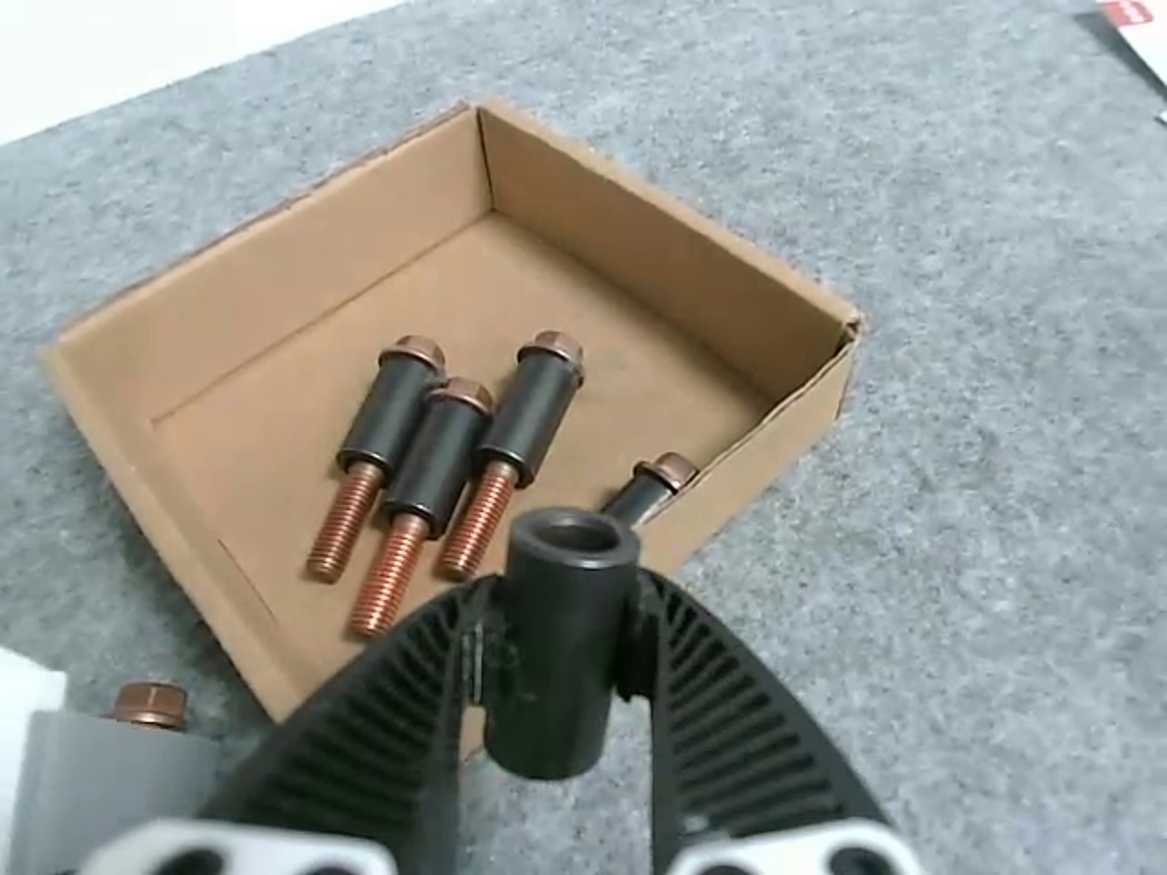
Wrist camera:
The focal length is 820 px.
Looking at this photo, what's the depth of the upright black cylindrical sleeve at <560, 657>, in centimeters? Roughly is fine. About 12 cm.
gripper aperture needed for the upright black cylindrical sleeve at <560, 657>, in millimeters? About 21 mm.
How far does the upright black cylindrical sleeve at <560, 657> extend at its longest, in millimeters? About 40 mm.
